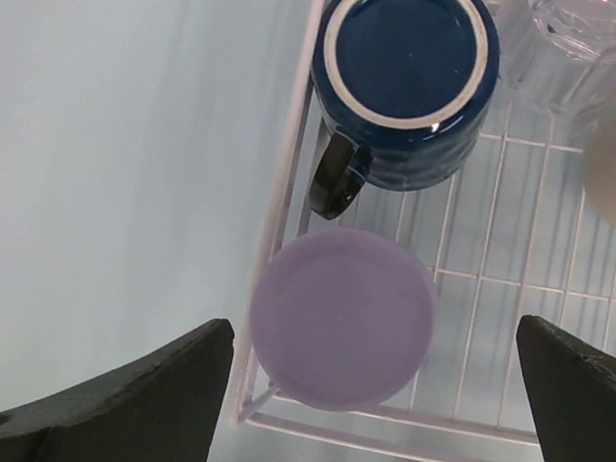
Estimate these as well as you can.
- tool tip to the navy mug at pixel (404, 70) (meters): 0.12
